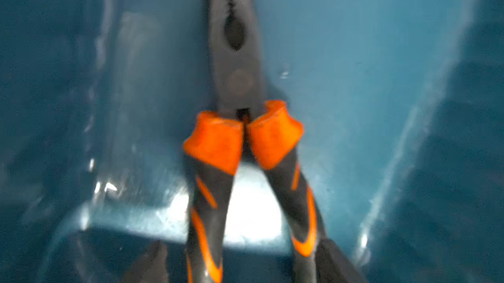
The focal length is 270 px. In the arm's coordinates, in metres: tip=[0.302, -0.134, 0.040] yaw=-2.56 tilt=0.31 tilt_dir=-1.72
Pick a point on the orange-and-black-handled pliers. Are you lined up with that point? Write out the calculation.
Orange-and-black-handled pliers: pixel (246, 116)
Where the gripper would land: (224, 213)
Offset right in the image ≈ 0.007 m
Offset up in the image ≈ 0.044 m
Image right, in the arm's axes = (cos(yaw), sin(yaw)) = (cos(-2.56), sin(-2.56)) = (-0.836, -0.549)
Image up, in the arm's axes = (-sin(yaw), cos(yaw)) = (0.549, -0.836)
Move = offset right × image right + offset up × image up = 0.007 × (-0.836, -0.549) + 0.044 × (0.549, -0.836) = (0.018, -0.041) m
Target = tip + move = (0.302, -0.134) + (0.018, -0.041) = (0.320, -0.175) m
Distance to move = √(0.018² + (-0.041)²) = 0.045 m
Lined up (within 0.02 m)? 0.045 ≥ 0.02, so no
